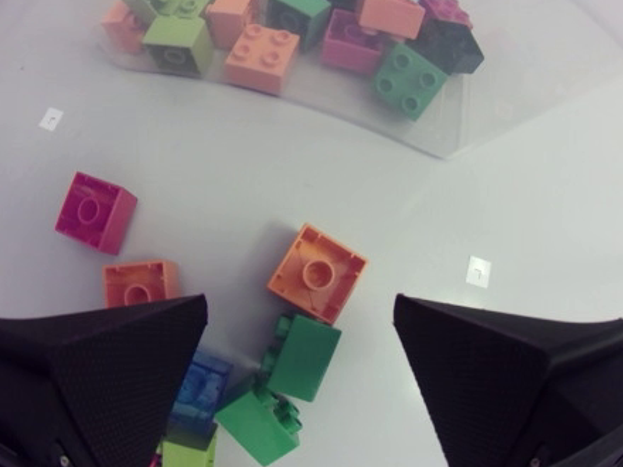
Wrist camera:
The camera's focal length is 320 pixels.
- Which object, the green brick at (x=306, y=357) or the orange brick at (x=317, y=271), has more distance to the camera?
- The orange brick
